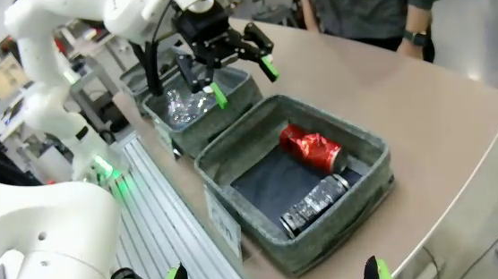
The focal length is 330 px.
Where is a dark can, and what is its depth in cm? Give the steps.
Pixel: (332, 188)
Opposite edges: (285, 229), (343, 178)
Apparent size = √((343 - 285)² + (229 - 178)²) = 77 px
Actual size ≈ 11.7 cm
Depth = focal length × actual size / apparent size = 330 × 11.7 / 77 = 50.1 cm
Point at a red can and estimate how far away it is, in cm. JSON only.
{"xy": [321, 153], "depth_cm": 51.8}
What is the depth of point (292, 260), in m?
0.41
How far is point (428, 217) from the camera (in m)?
0.39
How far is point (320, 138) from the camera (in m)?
0.54
